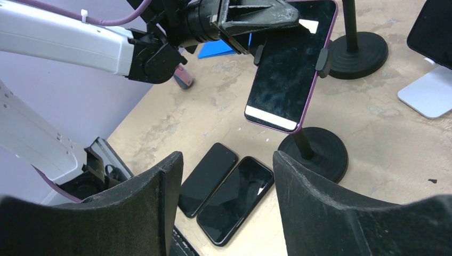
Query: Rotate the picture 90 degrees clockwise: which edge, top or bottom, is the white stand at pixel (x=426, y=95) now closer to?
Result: Bottom.
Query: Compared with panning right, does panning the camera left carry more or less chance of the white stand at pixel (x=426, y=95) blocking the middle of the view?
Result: Less.
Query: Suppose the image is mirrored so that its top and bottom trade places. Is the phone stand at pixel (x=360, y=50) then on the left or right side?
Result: Right.
